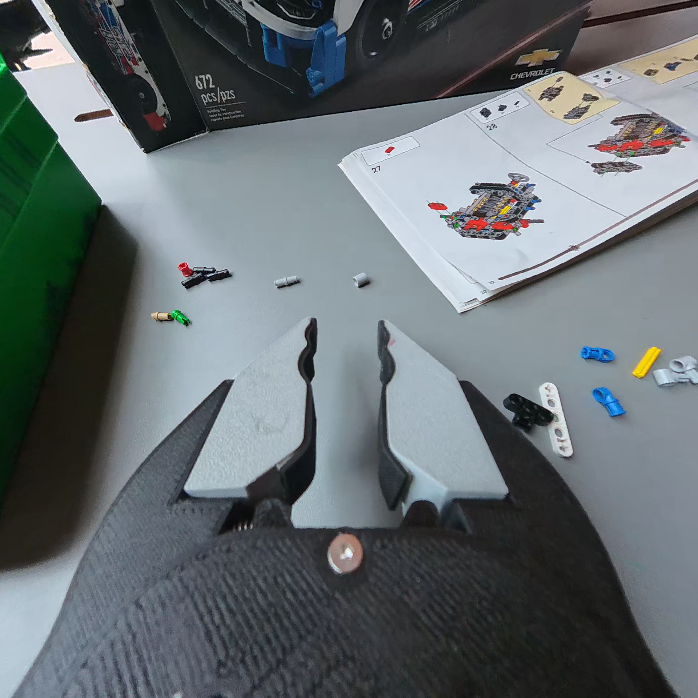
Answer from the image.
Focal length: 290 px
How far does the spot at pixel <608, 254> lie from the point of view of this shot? 20.9 cm
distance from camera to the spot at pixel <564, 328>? 18.5 cm
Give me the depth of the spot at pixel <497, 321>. 19.0 cm
